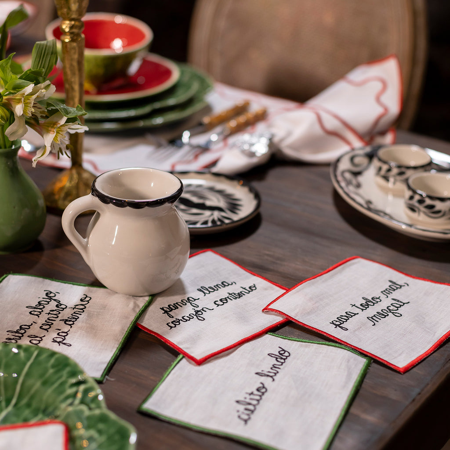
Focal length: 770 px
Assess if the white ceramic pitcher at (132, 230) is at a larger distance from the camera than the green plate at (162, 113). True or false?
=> False.
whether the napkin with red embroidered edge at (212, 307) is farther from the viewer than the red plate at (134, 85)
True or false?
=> False.
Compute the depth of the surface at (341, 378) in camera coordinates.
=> 641 mm.
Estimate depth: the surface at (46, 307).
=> 688 mm.
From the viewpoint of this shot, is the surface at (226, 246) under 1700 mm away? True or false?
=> True.
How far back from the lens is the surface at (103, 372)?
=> 639 mm.
